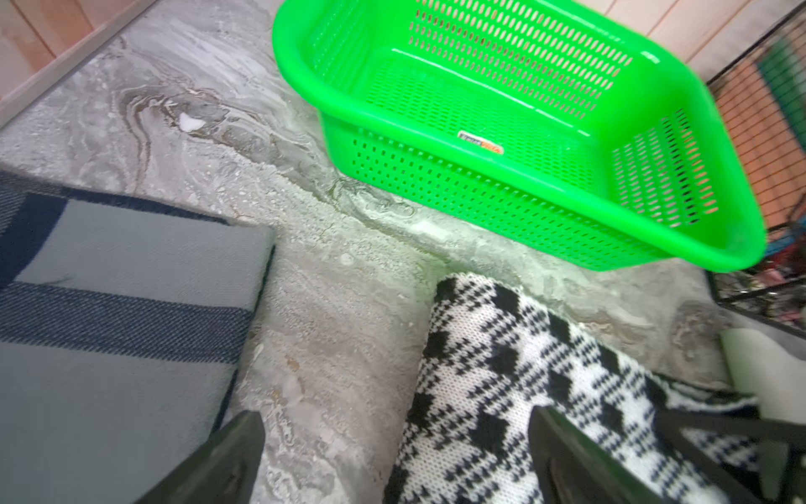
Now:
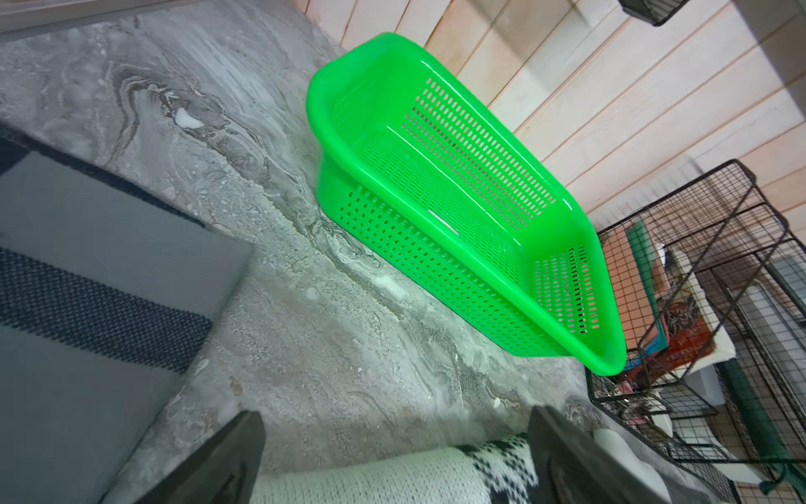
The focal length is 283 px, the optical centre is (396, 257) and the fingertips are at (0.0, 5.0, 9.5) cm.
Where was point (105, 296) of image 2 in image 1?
[157, 309]
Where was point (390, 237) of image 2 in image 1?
[412, 176]
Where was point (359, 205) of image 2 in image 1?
[368, 151]
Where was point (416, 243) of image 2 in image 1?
[442, 174]
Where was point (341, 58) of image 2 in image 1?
out of view
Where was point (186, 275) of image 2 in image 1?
[218, 273]
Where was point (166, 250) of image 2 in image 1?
[195, 255]
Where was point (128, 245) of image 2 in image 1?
[162, 259]
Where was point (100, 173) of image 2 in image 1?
[126, 201]
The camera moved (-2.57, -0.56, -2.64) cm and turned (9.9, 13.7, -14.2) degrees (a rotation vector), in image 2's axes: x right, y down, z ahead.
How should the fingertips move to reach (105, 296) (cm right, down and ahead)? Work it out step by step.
Same point in image 1: (157, 309)
Lens distortion: small
Without the rotation = (157, 309) rotated by (-9.9, -13.7, 14.2) degrees = (-20, 293)
Shift in x = -20 - 105 = -125 px
Pixels from centre = -20 - 396 = -416 px
Depth = (focal length * move right - pixels from centre * move ahead) / shift = (283 * (-2.57) - (-416) * (-2.64)) / (-125) = (-727.31 - 1098.24) / (-125) = -1825.55 / (-125) = 14.6 cm
Right of the camera = (x - centre x) * depth / focal length = (105 - 396) * 14.6 / 283 = -15.0 cm
Down from the camera = (y - centre y) * depth / focal length = (296 - 257) * 14.6 / 283 = 2.0 cm
Offset = (right, down, depth) - fingertips = (-15.0, 2.0, 14.6) - (0.0, 5.0, 9.5) = (-15.0, -3.0, 5.1) cm
Between the fingers? no
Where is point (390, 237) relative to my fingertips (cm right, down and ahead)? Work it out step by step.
Same point in image 1: (412, 176)
Lens distortion: small
Without the rotation = (412, 176) rotated by (-9.9, -13.7, 14.2) degrees = (358, 224)
Shift in x = 358 - 390 = -32 px
Pixels from centre = 358 - 396 = -38 px
Depth = (focal length * move right - pixels from centre * move ahead) / shift = (283 * (-2.57) - (-38) * (-2.64)) / (-32) = (-727.31 - 100.32) / (-32) = -827.63 / (-32) = 25.9 cm
Right of the camera = (x - centre x) * depth / focal length = (390 - 396) * 25.9 / 283 = -0.5 cm
Down from the camera = (y - centre y) * depth / focal length = (237 - 257) * 25.9 / 283 = -1.8 cm
Offset = (right, down, depth) - fingertips = (-0.5, -1.8, 25.9) - (0.0, 5.0, 9.5) = (-0.5, -6.8, 16.4) cm
Between the fingers? no
